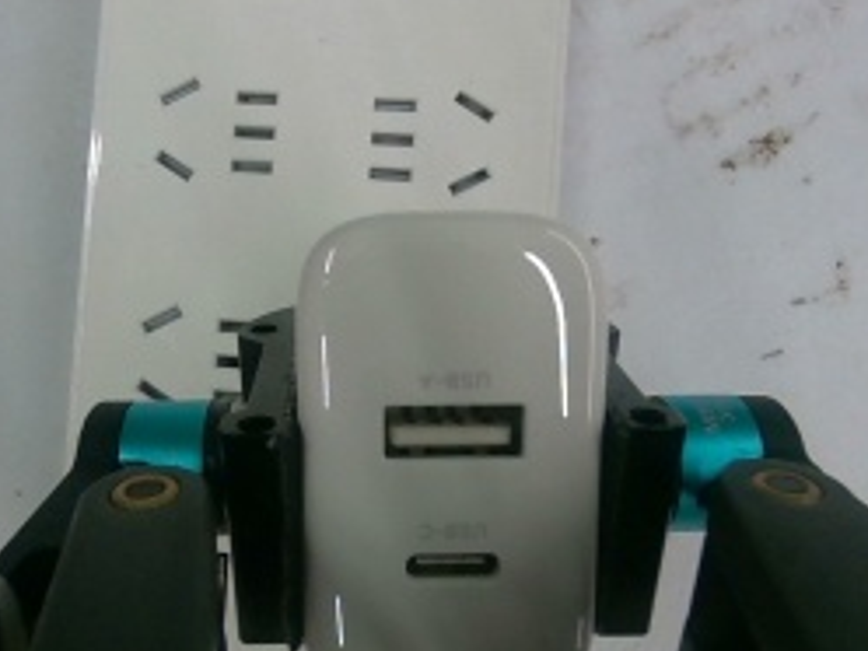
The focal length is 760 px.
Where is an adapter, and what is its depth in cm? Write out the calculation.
Position in the image: (449, 355)
Opposite edges: (306, 465), (596, 465)
Apparent size = 596 − 306 = 290 px
True size ≈ 3.4 cm
Depth = focal length × true size ÷ apparent size = 760 × 3.4 ÷ 290 = 8.9 cm
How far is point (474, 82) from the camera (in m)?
0.136
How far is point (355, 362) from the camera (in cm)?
8.7
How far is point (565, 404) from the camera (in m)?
0.087
